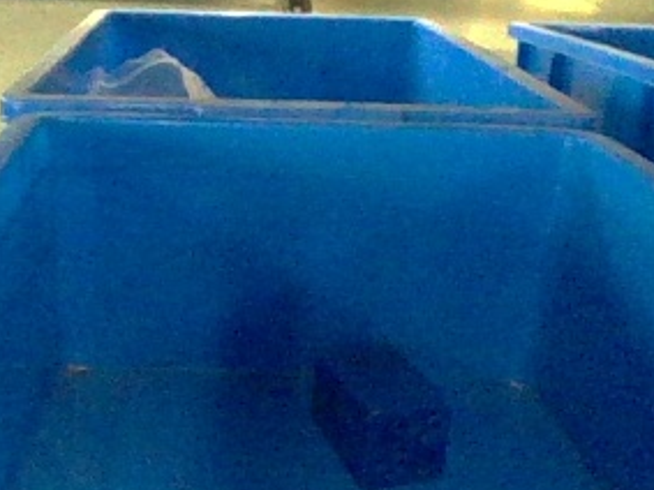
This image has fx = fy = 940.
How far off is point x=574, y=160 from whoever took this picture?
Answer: Approx. 0.527 metres.
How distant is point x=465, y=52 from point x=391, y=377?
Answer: Approx. 0.406 metres.
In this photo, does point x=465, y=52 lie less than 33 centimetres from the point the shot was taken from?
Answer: No.
